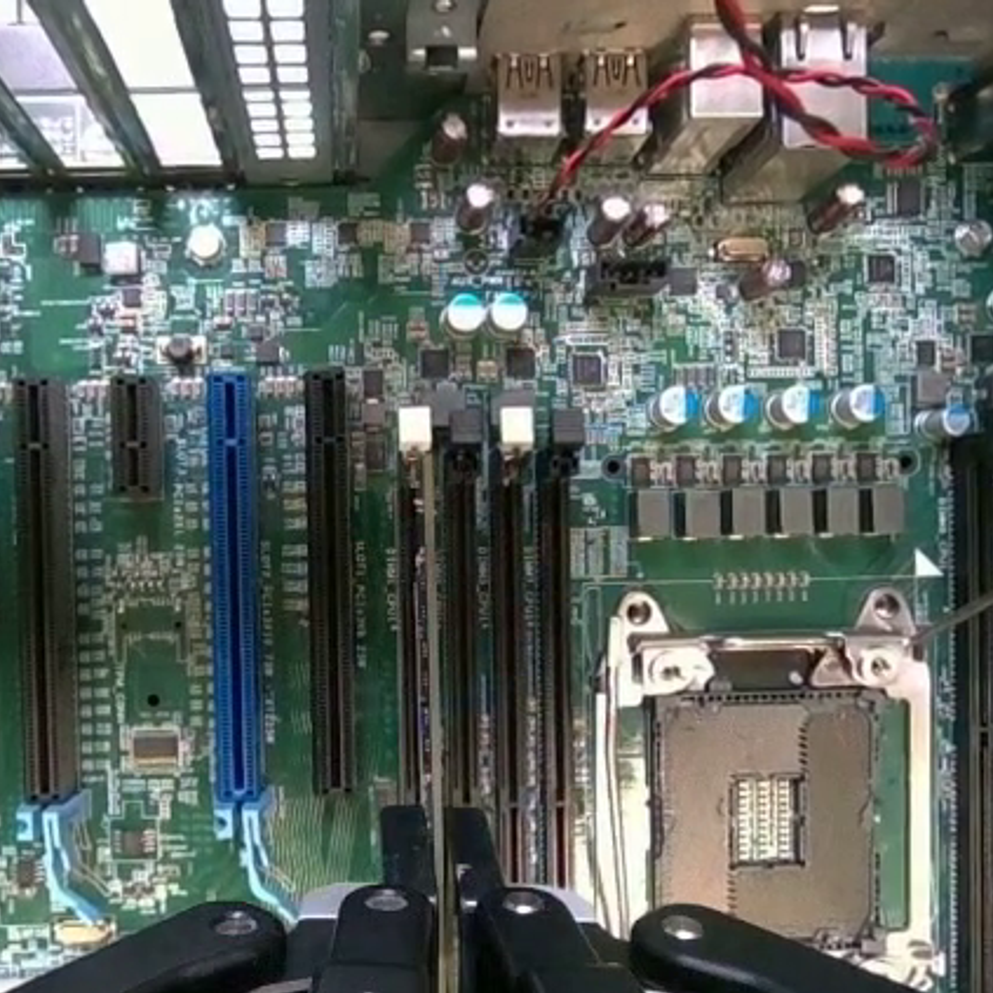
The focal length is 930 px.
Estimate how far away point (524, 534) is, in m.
0.203
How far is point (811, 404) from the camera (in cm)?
19.8
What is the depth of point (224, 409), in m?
0.194
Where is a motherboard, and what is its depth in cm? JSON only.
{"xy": [156, 707], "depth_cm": 20.4}
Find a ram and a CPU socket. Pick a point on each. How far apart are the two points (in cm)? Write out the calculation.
Ram: at (435, 707), depth ≈ 19.3 cm
CPU socket: at (775, 811), depth ≈ 20.5 cm
Difference in the image plane ≈ 8.1 cm
Depth difference = 20.5 - 19.3 = 1.2 cm
Straight-line distance = √(difference in the image plane² + depth difference²) = √(8.1² + 1.2²) = 8.2 cm
